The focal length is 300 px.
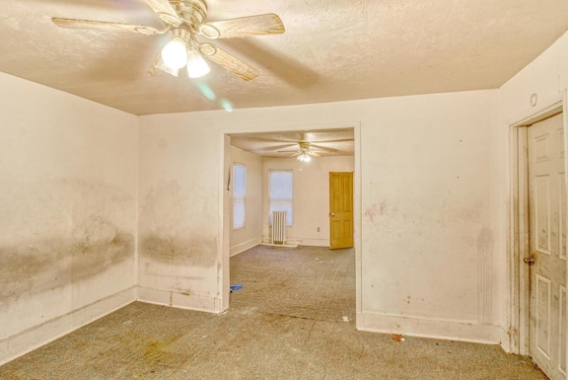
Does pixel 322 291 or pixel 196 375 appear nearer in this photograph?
pixel 196 375

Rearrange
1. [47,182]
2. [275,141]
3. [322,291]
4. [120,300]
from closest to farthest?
[47,182]
[120,300]
[322,291]
[275,141]

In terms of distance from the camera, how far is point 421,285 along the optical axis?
3004mm

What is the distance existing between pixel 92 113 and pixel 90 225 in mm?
1234

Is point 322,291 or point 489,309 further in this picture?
point 322,291

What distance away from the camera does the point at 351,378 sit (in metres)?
2.29

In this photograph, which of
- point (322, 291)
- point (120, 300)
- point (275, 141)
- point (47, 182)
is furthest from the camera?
point (275, 141)

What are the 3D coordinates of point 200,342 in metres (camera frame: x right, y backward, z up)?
(-0.78, -2.79, -1.43)

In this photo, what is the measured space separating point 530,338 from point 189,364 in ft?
9.40

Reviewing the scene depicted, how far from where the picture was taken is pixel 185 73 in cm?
253

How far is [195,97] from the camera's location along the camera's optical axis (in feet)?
10.4

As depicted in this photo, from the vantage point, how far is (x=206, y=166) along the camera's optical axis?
3655 mm

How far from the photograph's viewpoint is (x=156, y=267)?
381 centimetres

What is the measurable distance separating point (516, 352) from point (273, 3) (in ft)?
10.9

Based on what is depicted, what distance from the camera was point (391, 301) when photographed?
10.1 feet

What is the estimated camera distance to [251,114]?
3.54m

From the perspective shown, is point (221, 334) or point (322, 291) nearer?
point (221, 334)

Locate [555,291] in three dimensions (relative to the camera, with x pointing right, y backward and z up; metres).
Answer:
(2.00, -2.23, -0.75)

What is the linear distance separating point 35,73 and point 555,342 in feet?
15.1

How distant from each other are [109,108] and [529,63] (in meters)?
4.08

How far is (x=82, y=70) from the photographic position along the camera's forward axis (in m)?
2.45

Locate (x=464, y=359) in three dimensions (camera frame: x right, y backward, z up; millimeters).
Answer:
(1526, -2548, -1431)

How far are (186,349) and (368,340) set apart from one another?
1.69 metres
